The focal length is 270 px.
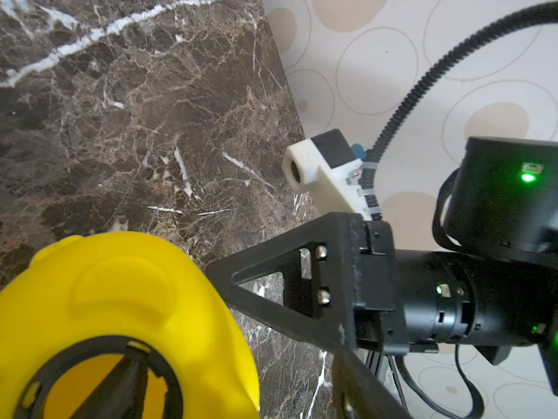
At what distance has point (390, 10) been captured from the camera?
1.211ft

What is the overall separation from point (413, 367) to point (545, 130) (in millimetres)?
450

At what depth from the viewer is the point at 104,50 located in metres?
0.17

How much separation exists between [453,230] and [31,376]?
0.712ft

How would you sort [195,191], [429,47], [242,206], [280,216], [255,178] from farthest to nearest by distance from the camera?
[429,47] > [280,216] > [255,178] > [242,206] > [195,191]

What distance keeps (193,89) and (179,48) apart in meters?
0.03

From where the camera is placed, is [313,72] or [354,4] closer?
[354,4]

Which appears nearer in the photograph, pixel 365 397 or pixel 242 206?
pixel 365 397

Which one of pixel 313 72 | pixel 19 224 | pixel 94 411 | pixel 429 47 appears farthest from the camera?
pixel 313 72

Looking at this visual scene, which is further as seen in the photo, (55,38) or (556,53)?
(556,53)

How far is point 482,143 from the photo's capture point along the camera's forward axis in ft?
0.56

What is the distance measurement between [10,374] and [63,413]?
24mm

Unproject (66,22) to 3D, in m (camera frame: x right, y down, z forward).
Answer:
(-0.137, -0.113, 0.156)

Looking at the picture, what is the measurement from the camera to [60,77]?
149 millimetres

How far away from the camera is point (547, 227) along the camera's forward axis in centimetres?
16.2

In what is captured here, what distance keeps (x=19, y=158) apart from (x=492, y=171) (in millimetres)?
258

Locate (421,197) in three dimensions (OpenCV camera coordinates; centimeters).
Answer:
(21.1, -1.8, 45.1)

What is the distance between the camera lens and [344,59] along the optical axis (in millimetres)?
413

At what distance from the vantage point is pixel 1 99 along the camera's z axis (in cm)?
12.4

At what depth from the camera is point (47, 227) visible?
135 millimetres

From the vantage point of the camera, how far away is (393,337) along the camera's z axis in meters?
0.14

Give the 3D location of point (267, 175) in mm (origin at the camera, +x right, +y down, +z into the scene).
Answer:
(-15, -37, 319)

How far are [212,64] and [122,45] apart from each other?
0.09 m
